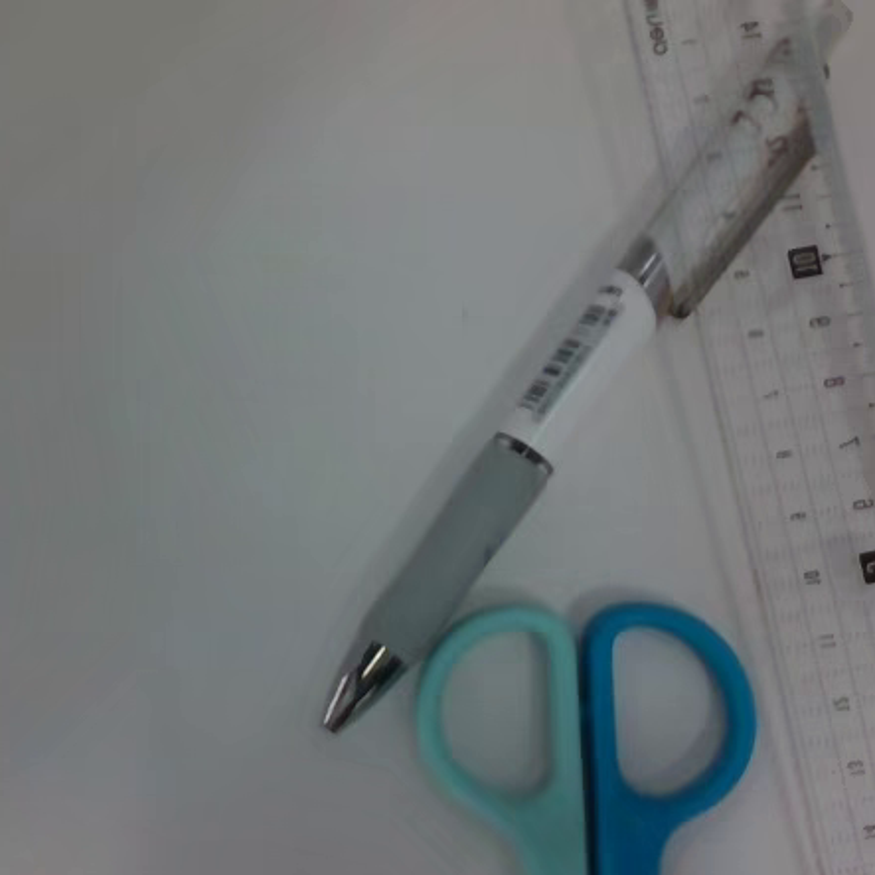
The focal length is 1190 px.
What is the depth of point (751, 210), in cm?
20.9
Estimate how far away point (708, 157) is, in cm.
21.1
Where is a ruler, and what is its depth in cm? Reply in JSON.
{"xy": [796, 346], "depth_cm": 20.4}
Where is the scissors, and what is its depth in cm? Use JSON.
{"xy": [563, 818], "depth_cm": 19.1}
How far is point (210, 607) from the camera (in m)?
0.205
